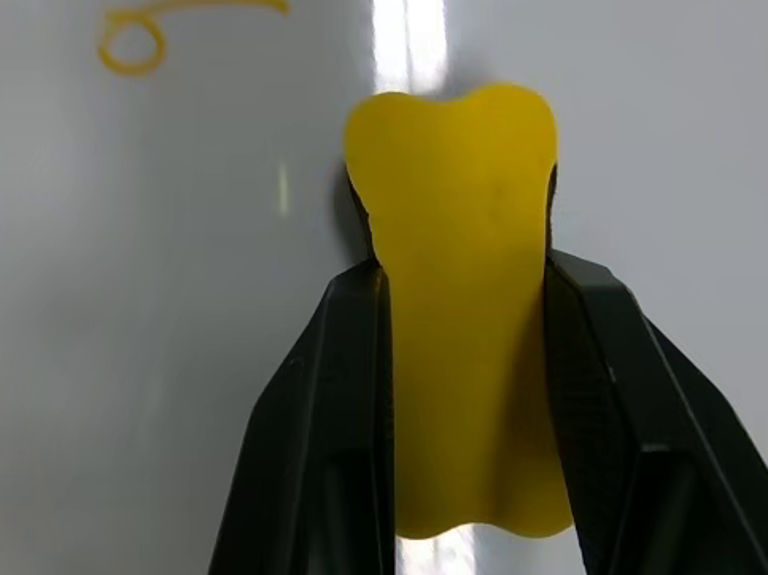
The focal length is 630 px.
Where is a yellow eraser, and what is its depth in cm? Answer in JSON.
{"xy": [458, 302], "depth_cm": 9.0}
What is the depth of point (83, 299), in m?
0.109
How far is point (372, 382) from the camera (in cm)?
6.8
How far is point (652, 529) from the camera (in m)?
0.064
